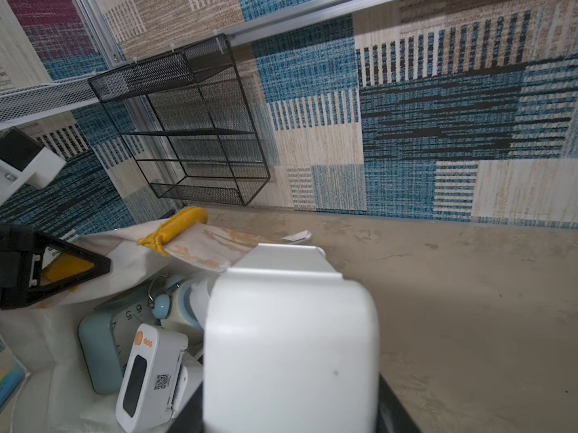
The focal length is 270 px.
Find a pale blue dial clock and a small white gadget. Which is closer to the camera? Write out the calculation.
Pale blue dial clock: pixel (101, 346), depth ≈ 32.7 cm
Small white gadget: pixel (152, 376), depth ≈ 29.7 cm
Comparison: 29.7 < 32.7
Answer: small white gadget
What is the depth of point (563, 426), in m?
0.270
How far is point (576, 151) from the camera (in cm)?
43.4
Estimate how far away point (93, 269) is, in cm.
30.1
